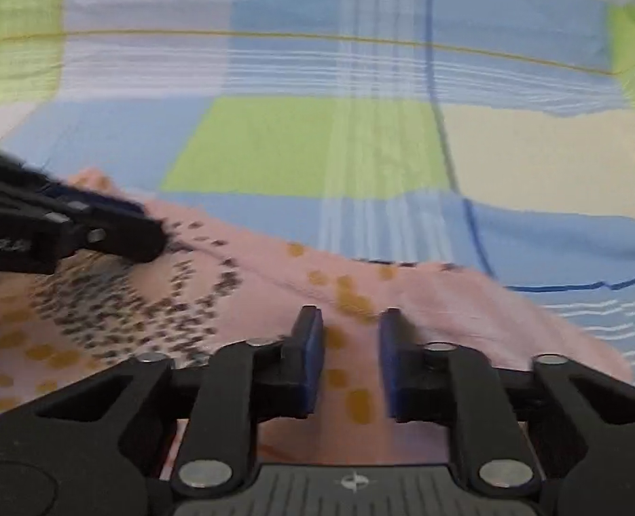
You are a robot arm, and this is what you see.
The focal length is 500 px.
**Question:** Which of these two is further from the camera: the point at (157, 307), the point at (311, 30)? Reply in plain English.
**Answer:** The point at (311, 30), by depth.

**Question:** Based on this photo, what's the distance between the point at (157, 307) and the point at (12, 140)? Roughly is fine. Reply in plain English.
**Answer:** Approximately 12 inches.

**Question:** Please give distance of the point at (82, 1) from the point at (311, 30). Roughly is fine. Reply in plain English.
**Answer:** Looks like 9 inches.

